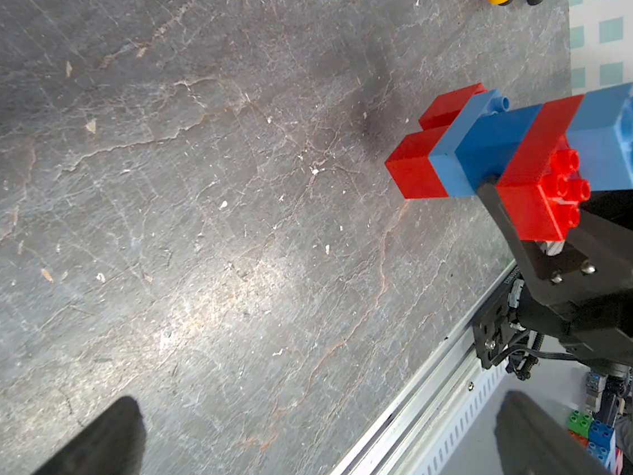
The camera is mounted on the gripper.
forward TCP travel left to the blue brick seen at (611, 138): 9.0cm.
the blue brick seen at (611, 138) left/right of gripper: Right.
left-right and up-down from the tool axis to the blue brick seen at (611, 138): 12.3cm right, 4.1cm up.
